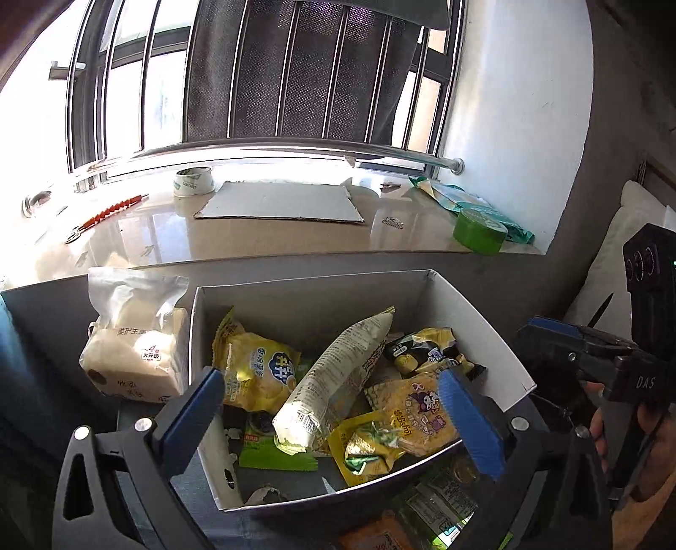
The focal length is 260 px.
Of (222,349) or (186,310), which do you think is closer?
(222,349)

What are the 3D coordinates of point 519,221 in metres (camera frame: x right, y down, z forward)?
(0.522, -0.203, 0.574)

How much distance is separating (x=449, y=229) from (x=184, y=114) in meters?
0.687

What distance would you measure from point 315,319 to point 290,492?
19.7cm

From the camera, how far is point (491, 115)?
556 mm

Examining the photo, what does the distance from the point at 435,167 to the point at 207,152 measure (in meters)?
0.790

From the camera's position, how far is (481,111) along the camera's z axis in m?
0.590

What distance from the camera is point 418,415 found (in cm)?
21.0

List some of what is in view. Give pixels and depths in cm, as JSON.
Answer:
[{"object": "white tissue pack", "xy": [137, 339], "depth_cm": 21.2}, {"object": "white box", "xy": [486, 334], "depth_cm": 25.2}]

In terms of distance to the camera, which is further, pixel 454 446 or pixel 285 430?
pixel 285 430

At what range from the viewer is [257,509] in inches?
4.05

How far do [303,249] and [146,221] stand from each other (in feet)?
0.946

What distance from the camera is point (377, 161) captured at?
800mm

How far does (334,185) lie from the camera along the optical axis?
560 millimetres

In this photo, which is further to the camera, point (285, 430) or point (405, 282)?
point (405, 282)

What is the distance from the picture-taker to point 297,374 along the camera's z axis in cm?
28.3

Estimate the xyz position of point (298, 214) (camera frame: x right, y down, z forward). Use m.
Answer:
(-0.056, -0.125, 0.400)

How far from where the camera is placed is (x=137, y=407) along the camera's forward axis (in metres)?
0.224
